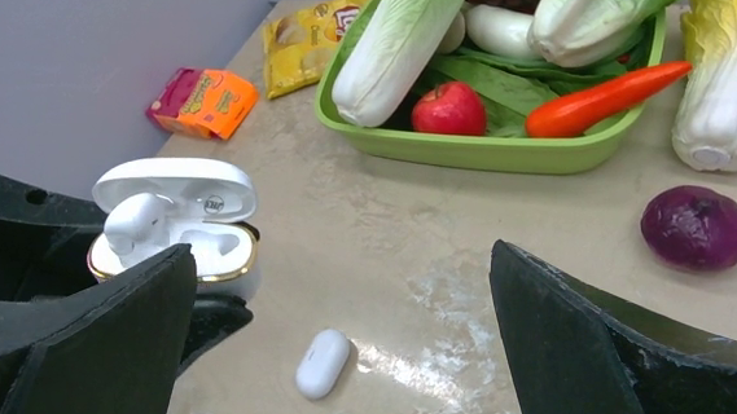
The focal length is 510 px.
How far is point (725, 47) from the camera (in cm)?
44.9
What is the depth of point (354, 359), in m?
0.490
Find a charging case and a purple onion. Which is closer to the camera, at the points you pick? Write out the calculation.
Charging case: at (210, 192), depth ≈ 16.2 cm
Purple onion: at (693, 227), depth ≈ 39.3 cm
Comparison: 16.2 < 39.3
Answer: charging case
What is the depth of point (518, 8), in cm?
56.6
